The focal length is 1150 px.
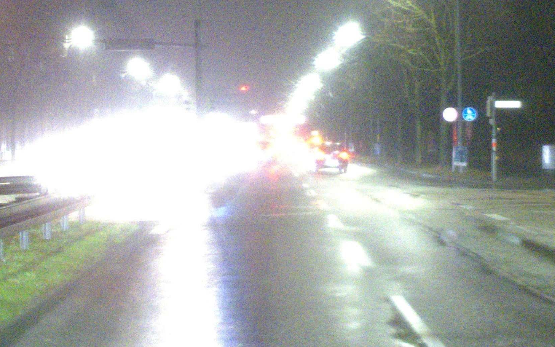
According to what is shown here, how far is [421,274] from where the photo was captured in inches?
530

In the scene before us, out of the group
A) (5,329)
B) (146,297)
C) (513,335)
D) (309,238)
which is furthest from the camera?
(309,238)

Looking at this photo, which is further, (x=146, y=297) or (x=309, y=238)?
(x=309, y=238)

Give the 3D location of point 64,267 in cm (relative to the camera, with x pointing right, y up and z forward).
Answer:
(-228, -100, 1231)

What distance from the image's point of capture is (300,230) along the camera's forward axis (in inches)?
774

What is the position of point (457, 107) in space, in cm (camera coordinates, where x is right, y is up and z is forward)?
(829, 301, 5281)

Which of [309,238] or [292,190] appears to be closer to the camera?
[309,238]

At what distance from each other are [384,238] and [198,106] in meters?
24.8

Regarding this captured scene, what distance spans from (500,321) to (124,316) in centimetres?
339

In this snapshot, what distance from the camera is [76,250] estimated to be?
13951 millimetres

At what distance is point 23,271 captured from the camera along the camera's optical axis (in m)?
11.8

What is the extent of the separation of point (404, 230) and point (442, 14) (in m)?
39.5

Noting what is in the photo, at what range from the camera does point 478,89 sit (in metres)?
52.5

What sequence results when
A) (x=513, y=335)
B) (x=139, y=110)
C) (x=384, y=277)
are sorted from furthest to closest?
(x=139, y=110) > (x=384, y=277) > (x=513, y=335)

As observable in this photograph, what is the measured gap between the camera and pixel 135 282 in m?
12.6

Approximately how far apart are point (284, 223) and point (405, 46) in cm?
3710

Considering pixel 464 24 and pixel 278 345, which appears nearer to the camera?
pixel 278 345

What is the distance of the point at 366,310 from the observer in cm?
1075

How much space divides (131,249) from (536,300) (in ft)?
19.8

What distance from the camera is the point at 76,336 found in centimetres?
932

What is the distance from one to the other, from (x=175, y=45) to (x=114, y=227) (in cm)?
2891

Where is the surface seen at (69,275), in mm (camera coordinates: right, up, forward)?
(-2138, -1042, 11817)

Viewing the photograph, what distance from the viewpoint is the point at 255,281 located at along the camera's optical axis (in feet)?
42.6
